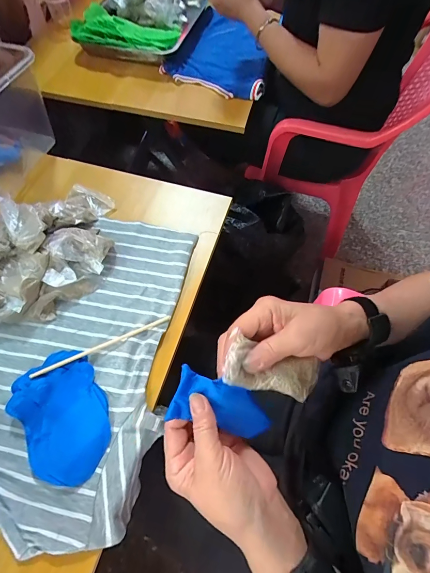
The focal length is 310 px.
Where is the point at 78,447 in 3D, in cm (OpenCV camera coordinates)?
(-14.3, 16.9, 32.3)

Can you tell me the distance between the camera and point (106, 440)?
12.95 inches

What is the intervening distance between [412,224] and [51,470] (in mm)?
1354

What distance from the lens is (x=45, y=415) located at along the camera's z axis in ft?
1.09

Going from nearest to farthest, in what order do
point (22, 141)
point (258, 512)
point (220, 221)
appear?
1. point (258, 512)
2. point (220, 221)
3. point (22, 141)

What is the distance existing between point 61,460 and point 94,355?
4.35 inches

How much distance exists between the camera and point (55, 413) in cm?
33.5

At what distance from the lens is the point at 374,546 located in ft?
0.74

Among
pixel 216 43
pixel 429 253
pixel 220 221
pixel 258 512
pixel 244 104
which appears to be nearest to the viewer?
pixel 258 512

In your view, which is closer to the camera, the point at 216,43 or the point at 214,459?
the point at 214,459

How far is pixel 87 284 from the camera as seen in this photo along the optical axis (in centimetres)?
41.2

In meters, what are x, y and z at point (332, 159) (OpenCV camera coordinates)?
(0.286, -0.311, 0.752)

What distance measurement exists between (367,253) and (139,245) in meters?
0.95

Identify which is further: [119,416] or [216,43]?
[216,43]

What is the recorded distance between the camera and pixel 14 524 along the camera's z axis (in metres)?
0.29

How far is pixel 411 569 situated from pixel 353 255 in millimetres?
1035

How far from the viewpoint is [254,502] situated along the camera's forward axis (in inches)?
9.40

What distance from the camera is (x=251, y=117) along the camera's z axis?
0.78 m

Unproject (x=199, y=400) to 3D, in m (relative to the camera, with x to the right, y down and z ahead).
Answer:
(-0.014, 0.104, 0.281)

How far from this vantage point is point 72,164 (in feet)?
1.73

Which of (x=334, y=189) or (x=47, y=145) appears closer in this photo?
(x=47, y=145)

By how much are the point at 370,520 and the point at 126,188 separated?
0.53 m

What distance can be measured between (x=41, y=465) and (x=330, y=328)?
319 millimetres
